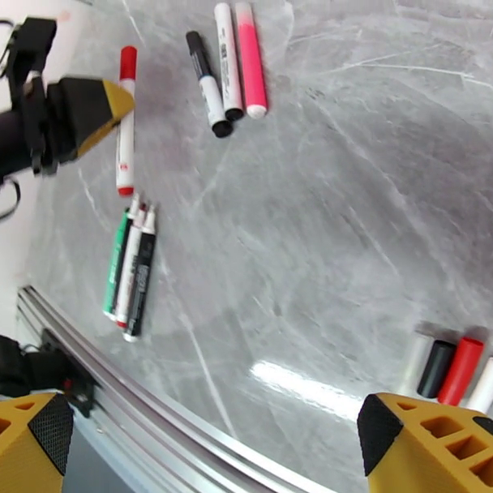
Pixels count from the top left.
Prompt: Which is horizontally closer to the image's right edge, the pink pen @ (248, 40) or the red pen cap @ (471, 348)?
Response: the red pen cap

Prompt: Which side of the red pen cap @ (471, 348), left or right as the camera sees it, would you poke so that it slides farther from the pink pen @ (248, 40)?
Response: left

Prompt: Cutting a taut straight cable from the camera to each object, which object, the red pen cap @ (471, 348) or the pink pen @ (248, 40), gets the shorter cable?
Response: the red pen cap

